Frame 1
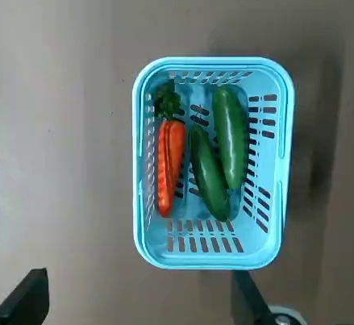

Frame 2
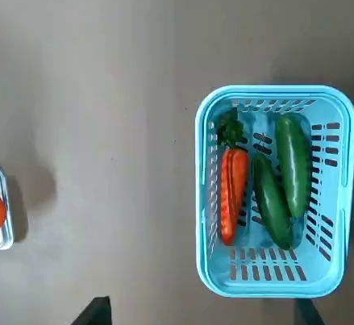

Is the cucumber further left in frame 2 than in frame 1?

no

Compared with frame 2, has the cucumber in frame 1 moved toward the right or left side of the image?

left

